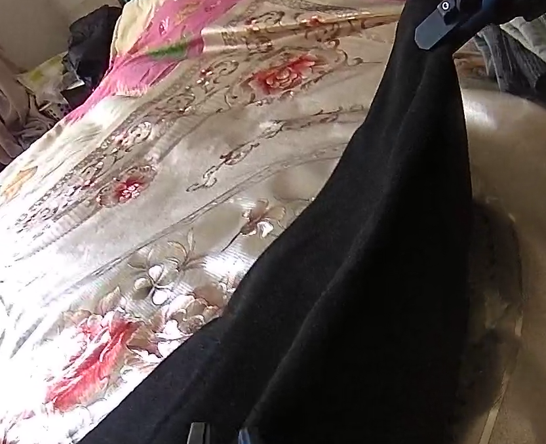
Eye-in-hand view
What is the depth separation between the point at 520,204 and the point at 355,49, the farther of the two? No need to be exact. around 34 centimeters
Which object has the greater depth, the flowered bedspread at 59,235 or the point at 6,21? the point at 6,21
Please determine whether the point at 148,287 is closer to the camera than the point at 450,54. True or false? false
